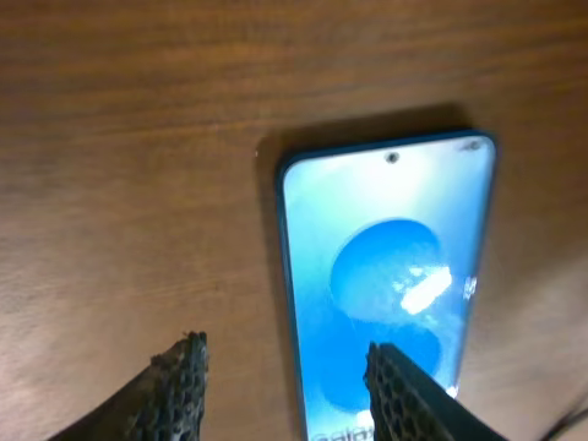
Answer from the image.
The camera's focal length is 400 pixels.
[request] How far away does pixel x=196, y=181 sit from the point where this was shot?
[reply] approximately 118 mm
[request] Can you measure pixel x=259, y=330 to pixel x=61, y=320?
[reply] approximately 66 mm
[request] In this image, which is closer: pixel x=23, y=93 or pixel x=61, y=320?
[reply] pixel x=23, y=93
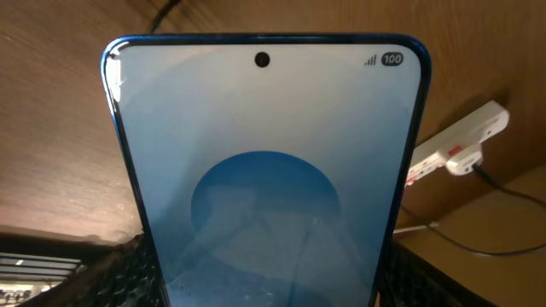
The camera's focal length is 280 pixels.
[request] How far away does pixel x=413, y=16 sit from the point where this was shot?
[reply] approximately 259 mm
[request] Can you measure pixel x=200, y=243 to pixel x=376, y=240?
[reply] approximately 54 mm
[request] In this image, which is closer: pixel x=144, y=123 or pixel x=336, y=275?
[reply] pixel x=144, y=123
